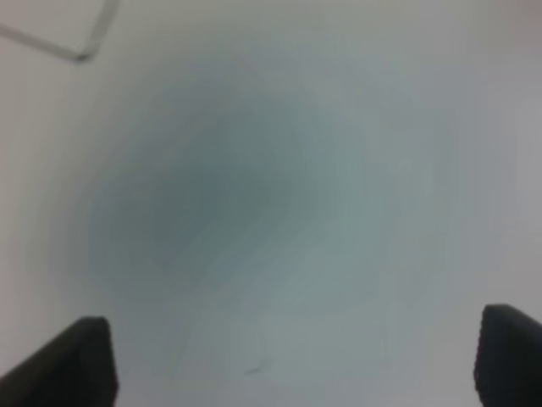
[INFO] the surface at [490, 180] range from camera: 0.40 m
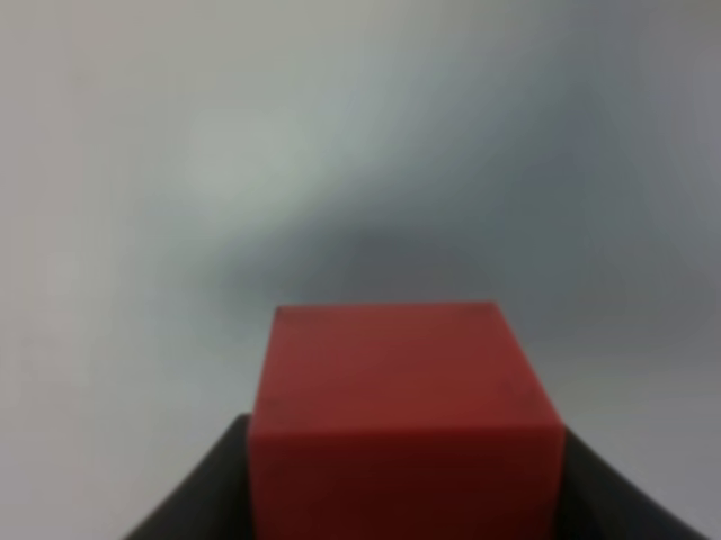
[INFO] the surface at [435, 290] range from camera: 0.18 m
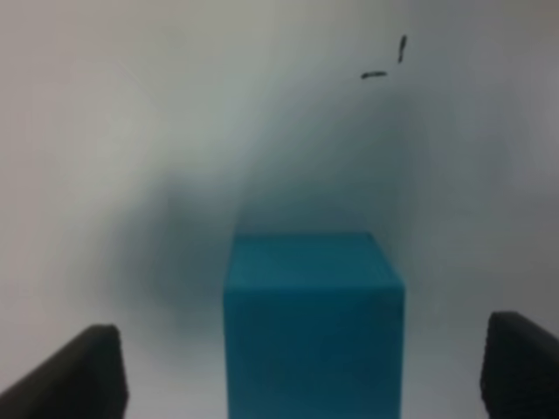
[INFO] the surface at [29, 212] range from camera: 0.16 m
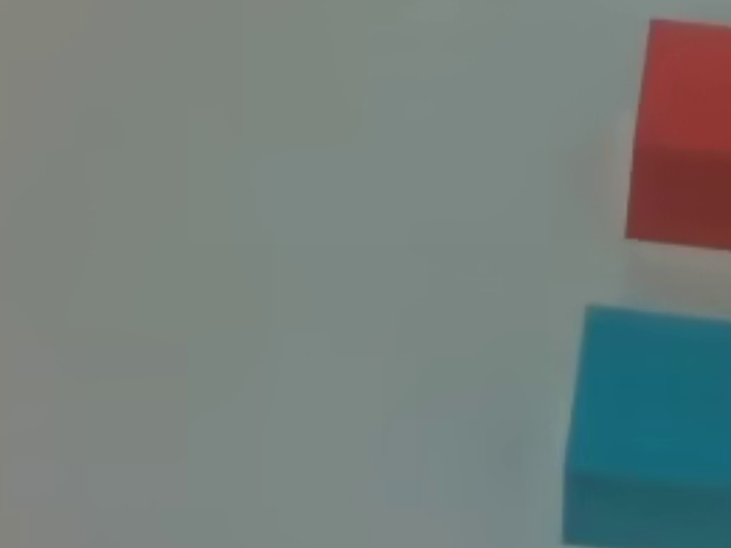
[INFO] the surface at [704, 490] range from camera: 0.36 m
